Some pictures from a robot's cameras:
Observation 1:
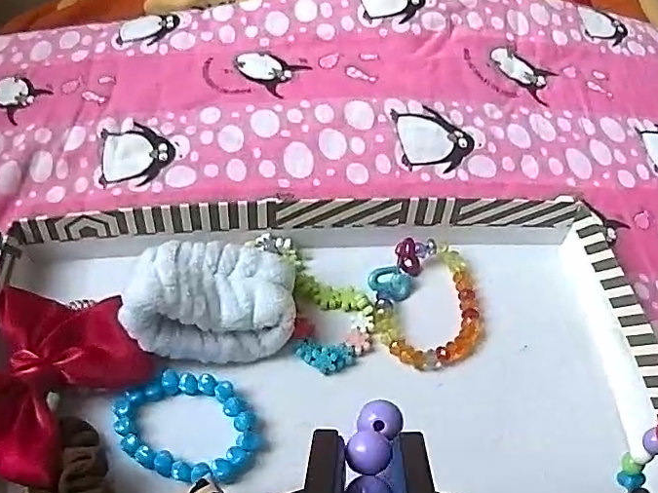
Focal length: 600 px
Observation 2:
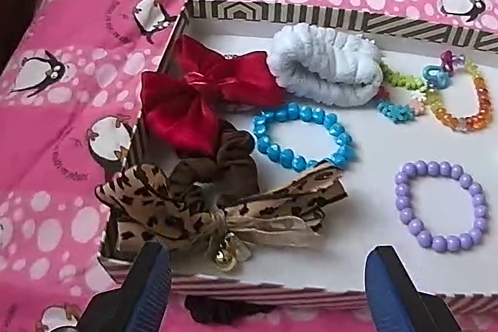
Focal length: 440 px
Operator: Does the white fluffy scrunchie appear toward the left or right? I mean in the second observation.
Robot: Right.
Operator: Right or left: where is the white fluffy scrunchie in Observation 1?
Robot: Left.
